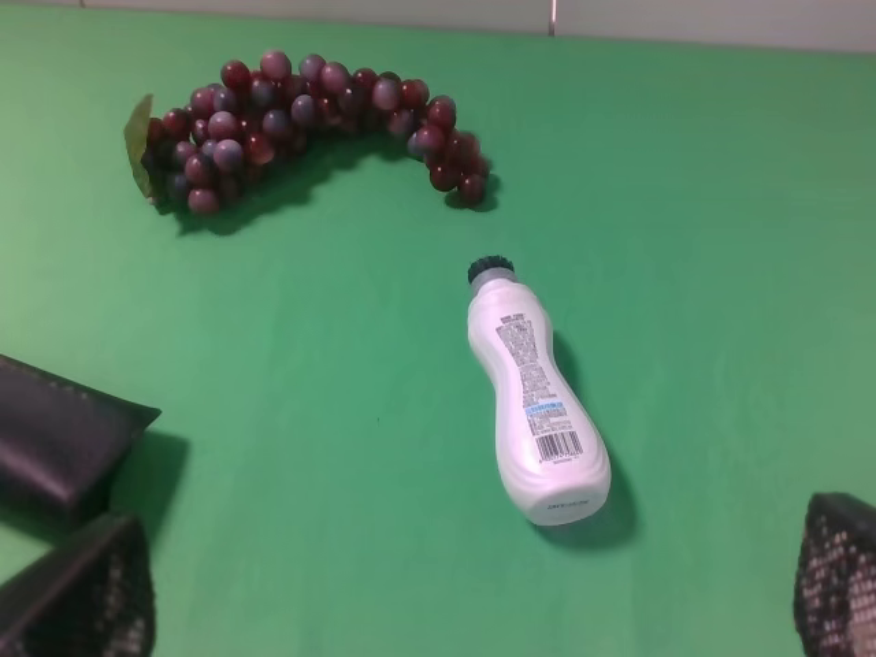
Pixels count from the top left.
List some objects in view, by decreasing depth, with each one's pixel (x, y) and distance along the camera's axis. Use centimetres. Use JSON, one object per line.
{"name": "purple grape bunch", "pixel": [200, 156], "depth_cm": 50.8}
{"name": "white plastic bottle", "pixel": [555, 466], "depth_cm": 36.4}

